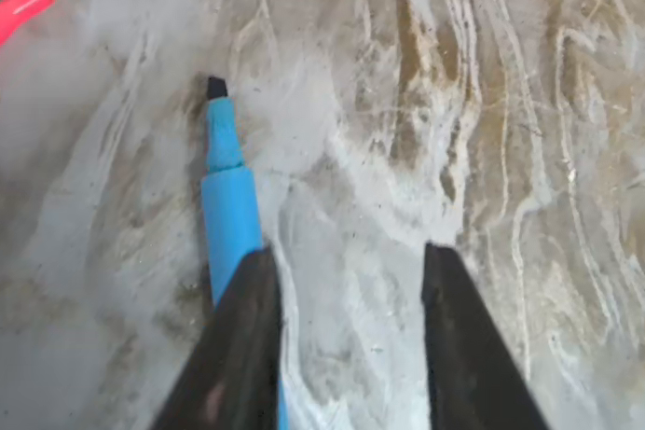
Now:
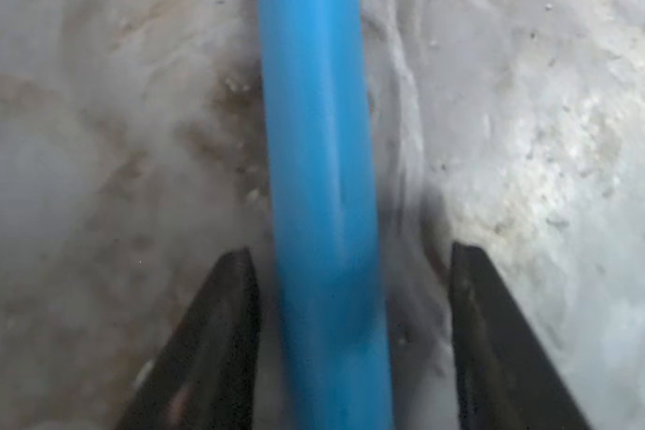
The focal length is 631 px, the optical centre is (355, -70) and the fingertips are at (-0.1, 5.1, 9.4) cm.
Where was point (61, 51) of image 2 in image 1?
[85, 276]
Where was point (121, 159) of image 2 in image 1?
[121, 341]
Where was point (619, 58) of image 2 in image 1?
[401, 243]
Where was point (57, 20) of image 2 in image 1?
[83, 256]
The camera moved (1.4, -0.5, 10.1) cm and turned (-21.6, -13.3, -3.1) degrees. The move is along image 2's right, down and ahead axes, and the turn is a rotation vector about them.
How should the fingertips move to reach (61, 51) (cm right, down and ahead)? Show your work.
Same point in image 1: (85, 276)
Lens distortion: small
Without the rotation = (85, 276) rotated by (21.6, 13.3, 3.1) degrees = (257, -12)
Parallax in x = 257 − 61 = 196 px
Pixels from centre = 257 − 355 = -98 px
Depth = (focal length × move right − pixels from centre × move ahead) ÷ parallax = (631 × 1.4 − (-98) × 10.1) ÷ 196 = (883.4 − (-989.8)) ÷ 196 = 1873.2 ÷ 196 = 9.6 cm
Right of the camera = (x − centre x) × depth ÷ focal length = (61 − 355) × 9.6 ÷ 631 = -4.5 cm
Down from the camera = (y − centre y) × depth ÷ focal length = (51 − (-70)) × 9.6 ÷ 631 = 1.8 cm
From the fingertips = (right, down, depth) − fingertips = (-4.5, 1.8, 9.6) − (-0.1, 5.1, 9.4) = (-4.4, -3.3, 0.2) cm
Would closing now pinch that exact spot? no
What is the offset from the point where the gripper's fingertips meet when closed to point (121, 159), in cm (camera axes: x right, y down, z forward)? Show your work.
Same point in image 1: (121, 341)
Lens distortion: small
Without the rotation = (121, 341) rotated by (21.6, 13.3, 3.1) degrees = (287, 39)
Parallax in x = 287 − 121 = 166 px
Pixels from centre = 287 − 355 = -68 px
Depth = (focal length × move right − pixels from centre × move ahead) ÷ parallax = (631 × 1.4 − (-68) × 10.1) ÷ 166 = (883.4 − (-686.8)) ÷ 166 = 1570.2 ÷ 166 = 9.5 cm
Right of the camera ≈ -3.5 cm
Down from the camera ≈ 3.2 cm
From the fingertips = (right, down, depth) − fingertips = (-3.5, 3.2, 9.5) − (-0.1, 5.1, 9.4) = (-3.4, -1.9, 0.1) cm
Would closing now pinch that exact spot? maybe
